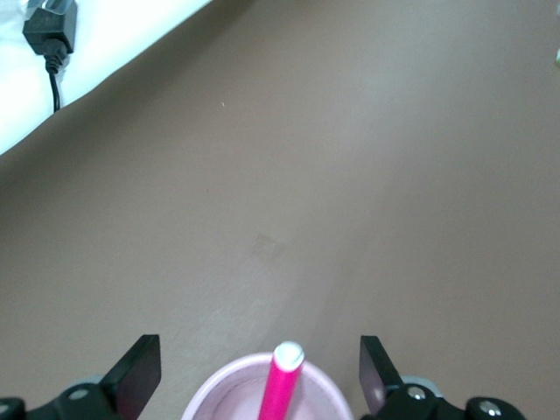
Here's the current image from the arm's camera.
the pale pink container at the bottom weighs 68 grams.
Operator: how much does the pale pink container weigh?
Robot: 68 grams
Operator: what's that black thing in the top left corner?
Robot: it looks like a black plug or adapter with a cable coming out of it.
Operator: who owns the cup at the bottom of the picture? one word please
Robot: unknown
Operator: How far is the pink marker @ column 282, row 388 from where the picture was taken (centimeters)? Round it. Use a full sentence.
Robot: In camera coordinates, the pink marker @ column 282, row 388 has a depth of 17 cm.
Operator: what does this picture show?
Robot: a robot gripper's two black fingers over a plain grey-brown surface, with a pale pink cup holding a bright pink stick at the bottom and a black plug with a cable in the top left.
